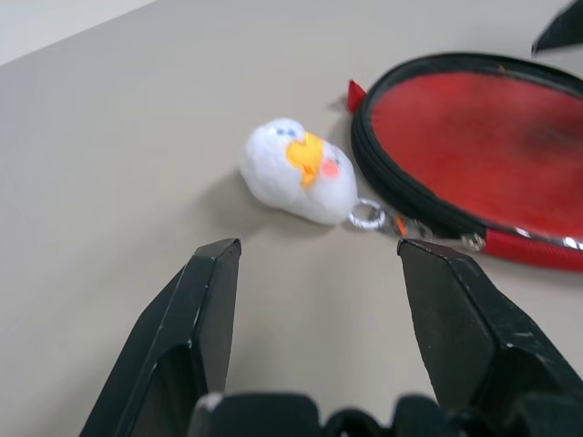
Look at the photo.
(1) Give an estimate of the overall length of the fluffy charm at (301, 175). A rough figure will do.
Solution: 0.06 m.
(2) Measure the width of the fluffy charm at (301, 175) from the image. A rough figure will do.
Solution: 0.04 m.
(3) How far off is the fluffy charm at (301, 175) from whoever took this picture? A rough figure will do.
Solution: 0.17 m.
